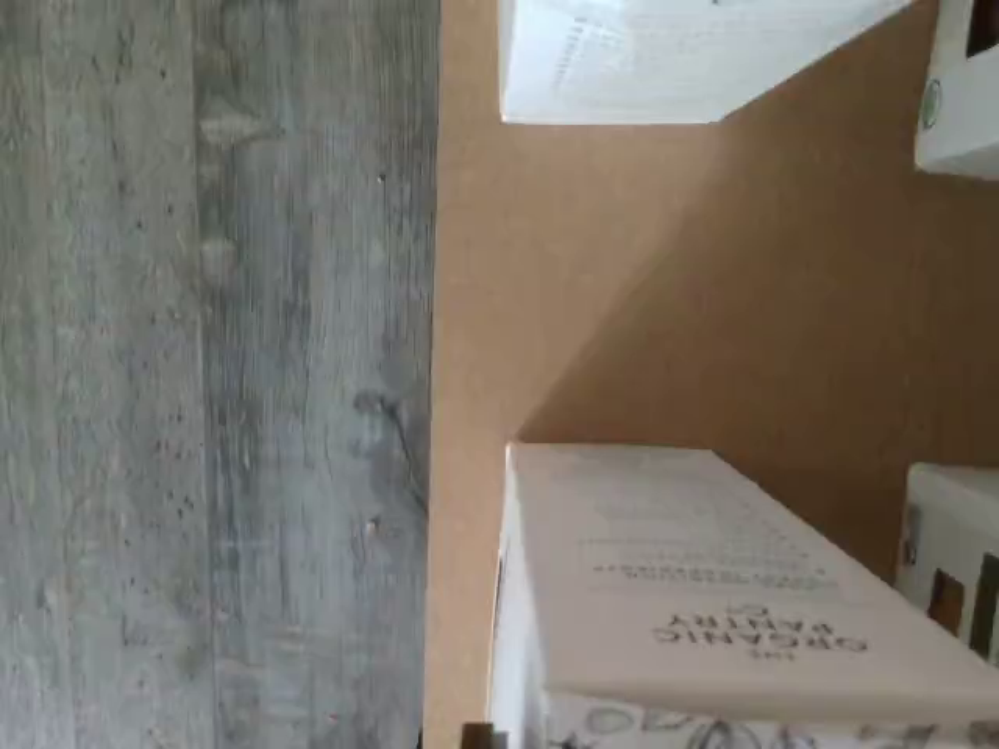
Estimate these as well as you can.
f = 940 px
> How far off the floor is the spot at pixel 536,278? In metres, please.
It's 0.072m up.
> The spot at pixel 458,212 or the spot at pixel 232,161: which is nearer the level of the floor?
The spot at pixel 232,161 is lower.
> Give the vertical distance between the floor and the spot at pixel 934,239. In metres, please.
It's 0.080m up.
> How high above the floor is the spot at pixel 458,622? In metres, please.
It's 0.073m up.
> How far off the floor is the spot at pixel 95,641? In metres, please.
It's 0.000m up.
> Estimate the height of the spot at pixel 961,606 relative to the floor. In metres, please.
Its height is 0.127m.
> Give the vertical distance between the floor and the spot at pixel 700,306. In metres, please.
Its height is 0.075m.
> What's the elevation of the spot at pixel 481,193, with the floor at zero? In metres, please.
It's 0.071m up.
